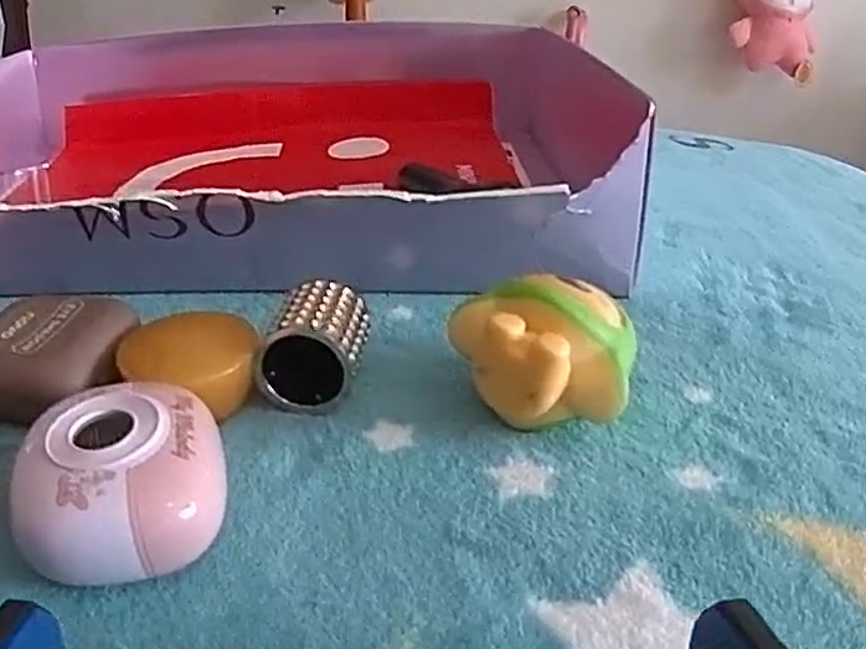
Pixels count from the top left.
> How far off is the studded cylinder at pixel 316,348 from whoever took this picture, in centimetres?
18.6 cm
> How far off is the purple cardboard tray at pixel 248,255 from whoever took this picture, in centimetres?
23.4 cm
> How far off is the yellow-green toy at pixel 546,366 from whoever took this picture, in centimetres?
16.3 cm
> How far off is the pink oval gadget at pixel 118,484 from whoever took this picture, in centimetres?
13.4 cm
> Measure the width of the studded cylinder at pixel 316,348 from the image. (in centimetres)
2.2 cm
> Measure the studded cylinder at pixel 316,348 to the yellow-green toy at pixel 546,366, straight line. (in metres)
0.056 m
